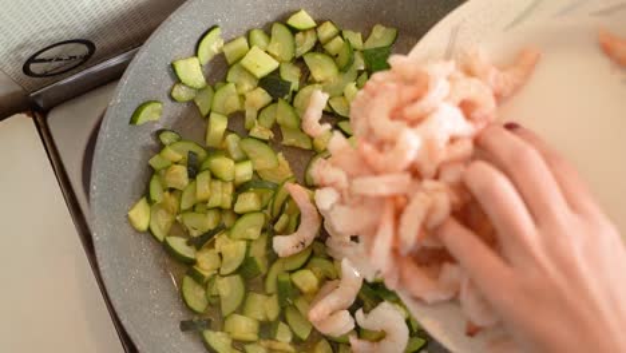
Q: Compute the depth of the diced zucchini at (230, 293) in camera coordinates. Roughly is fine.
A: 32 inches.
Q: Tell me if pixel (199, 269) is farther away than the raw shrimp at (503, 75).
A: Yes.
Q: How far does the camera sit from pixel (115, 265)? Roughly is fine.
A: 31 inches.
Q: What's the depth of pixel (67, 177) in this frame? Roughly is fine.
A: 34 inches.
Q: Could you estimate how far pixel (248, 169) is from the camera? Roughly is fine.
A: 33 inches.
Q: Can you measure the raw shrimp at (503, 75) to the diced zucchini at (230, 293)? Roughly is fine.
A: 10 inches.
